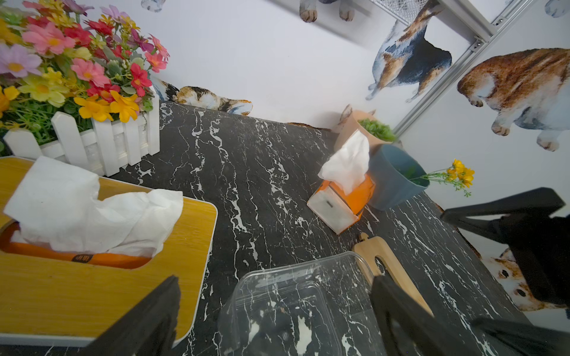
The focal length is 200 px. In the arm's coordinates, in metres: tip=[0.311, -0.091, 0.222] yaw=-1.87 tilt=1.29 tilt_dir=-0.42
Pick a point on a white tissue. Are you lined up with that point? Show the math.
White tissue: at (345, 168)
Where the gripper would land if lowered vertically: (206, 347)
Error right in the image ≈ 0.208 m
Error up in the image ≈ 0.285 m
Image right, in the arm's axes = (cos(yaw), sin(yaw)) = (cos(-1.87), sin(-1.87)) = (-0.295, -0.956)
Image up, in the arm's axes = (-sin(yaw), cos(yaw)) = (0.956, -0.295)
Move = error right × image right + error up × image up = 0.208 × (-0.295, -0.956) + 0.285 × (0.956, -0.295) = (0.211, -0.283) m
Goal = tip + move = (0.311, -0.091) + (0.211, -0.283) = (0.522, -0.374) m
Length of the move = √(0.211² + (-0.283)²) = 0.353 m
Lined up (within 0.02 m)? 0.353 ≥ 0.02, so no
